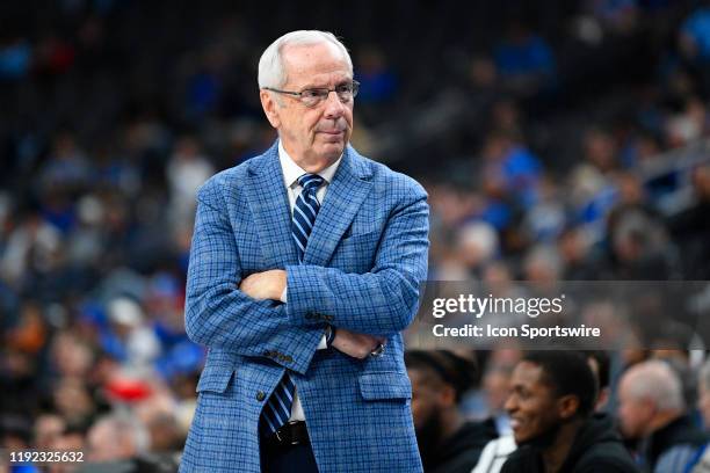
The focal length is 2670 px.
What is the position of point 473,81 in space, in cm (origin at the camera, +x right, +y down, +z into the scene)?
(127, -165, 2847)

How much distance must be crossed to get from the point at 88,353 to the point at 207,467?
14503 millimetres

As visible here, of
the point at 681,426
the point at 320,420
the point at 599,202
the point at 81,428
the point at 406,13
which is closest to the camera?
the point at 320,420

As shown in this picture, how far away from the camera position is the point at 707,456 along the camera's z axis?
913cm

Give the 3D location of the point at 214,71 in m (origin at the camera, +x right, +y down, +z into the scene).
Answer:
(-1.63, -1.91, 30.84)

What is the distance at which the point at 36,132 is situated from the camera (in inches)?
1209

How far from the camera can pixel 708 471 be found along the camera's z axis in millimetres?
9062

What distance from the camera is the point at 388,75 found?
1166 inches

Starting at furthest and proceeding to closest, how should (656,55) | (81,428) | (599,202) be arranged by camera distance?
1. (656,55)
2. (599,202)
3. (81,428)

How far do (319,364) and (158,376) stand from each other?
13.3 meters

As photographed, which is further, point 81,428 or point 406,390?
point 81,428

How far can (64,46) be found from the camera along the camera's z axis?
108 feet

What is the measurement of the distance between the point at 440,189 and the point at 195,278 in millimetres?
17061

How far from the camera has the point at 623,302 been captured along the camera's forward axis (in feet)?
30.2

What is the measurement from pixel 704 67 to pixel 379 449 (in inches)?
632

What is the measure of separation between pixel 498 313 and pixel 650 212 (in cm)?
921

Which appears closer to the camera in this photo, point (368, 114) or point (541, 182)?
point (541, 182)

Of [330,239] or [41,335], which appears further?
[41,335]

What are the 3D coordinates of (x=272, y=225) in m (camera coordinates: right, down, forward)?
(-0.22, -0.03, 6.94)

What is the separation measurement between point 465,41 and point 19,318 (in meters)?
8.00

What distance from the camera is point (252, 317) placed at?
670cm

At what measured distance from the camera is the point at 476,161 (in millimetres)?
26344

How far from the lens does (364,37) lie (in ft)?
101
